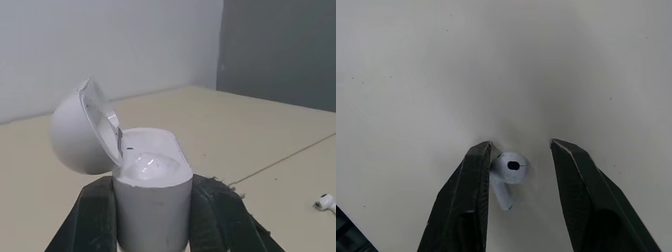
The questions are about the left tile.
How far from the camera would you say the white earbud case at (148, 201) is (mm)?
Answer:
79 mm
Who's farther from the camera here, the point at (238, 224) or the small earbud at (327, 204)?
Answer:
The small earbud at (327, 204)
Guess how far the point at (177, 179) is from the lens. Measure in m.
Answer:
0.082 m
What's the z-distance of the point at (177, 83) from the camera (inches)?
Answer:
34.4 in
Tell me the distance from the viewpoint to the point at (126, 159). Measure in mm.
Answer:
89 mm
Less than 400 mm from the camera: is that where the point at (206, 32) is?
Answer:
No
